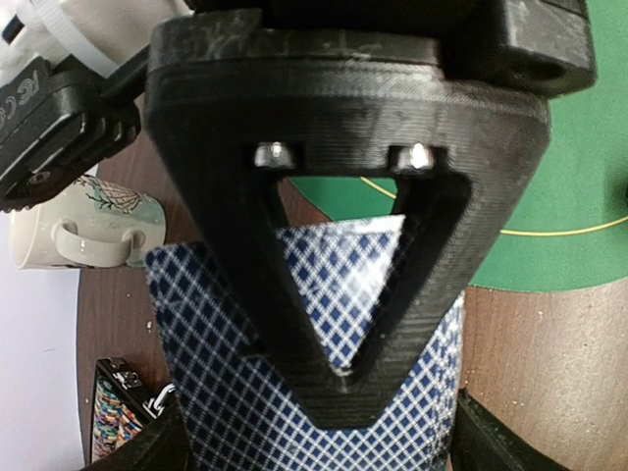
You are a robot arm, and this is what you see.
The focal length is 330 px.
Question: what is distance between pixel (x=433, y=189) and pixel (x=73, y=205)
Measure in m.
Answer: Around 0.252 m

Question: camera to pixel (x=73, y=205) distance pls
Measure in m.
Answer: Around 0.199 m

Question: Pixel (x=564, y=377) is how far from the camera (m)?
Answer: Around 0.165 m

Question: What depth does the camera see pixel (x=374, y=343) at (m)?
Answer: Around 0.066 m

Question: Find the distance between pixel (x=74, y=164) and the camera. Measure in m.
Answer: Around 0.067 m

